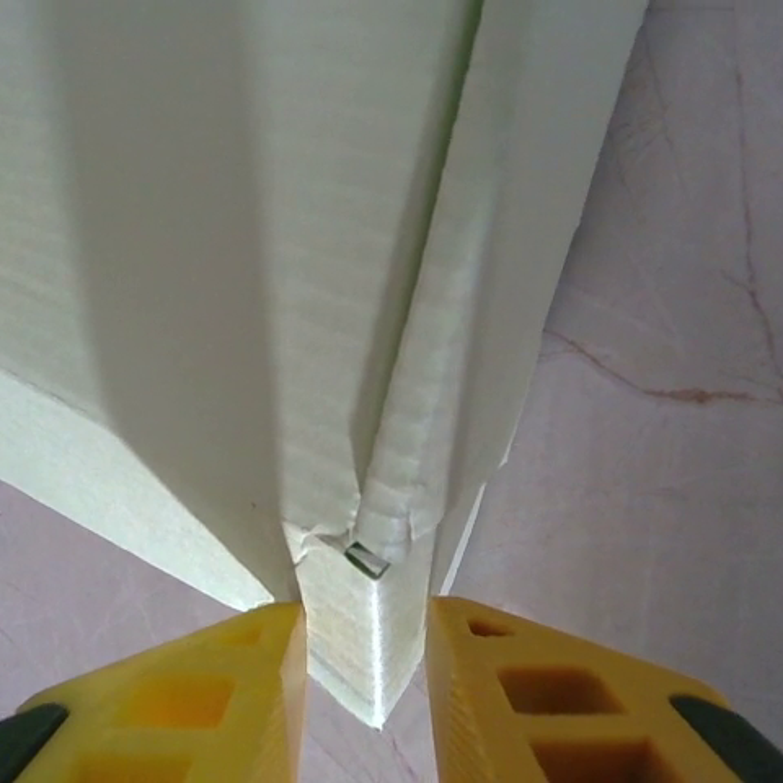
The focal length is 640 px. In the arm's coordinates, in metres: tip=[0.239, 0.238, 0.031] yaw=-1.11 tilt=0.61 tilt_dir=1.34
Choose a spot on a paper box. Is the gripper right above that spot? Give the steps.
Paper box: at (165, 245)
Going straight down, the gripper lands at: (364, 635)
Offset right in the picture ≈ -0.020 m
Offset up in the picture ≈ 0.056 m
Picture right, in the arm's axes = (cos(yaw), sin(yaw)) = (cos(-1.11), sin(-1.11)) = (0.445, -0.896)
Picture up, in the arm's axes = (-sin(yaw), cos(yaw)) = (0.896, 0.445)
Move = offset right × picture right + offset up × picture up = -0.020 × (0.445, -0.896) + 0.056 × (0.896, 0.445) = (0.041, 0.043) m
Target = tip + move = (0.239, 0.238) + (0.041, 0.043) = (0.280, 0.281) m
Length of the move = √(0.041² + 0.043²) = 0.059 m
Lined up (within 0.02 m)? 0.059 ≥ 0.02, so no
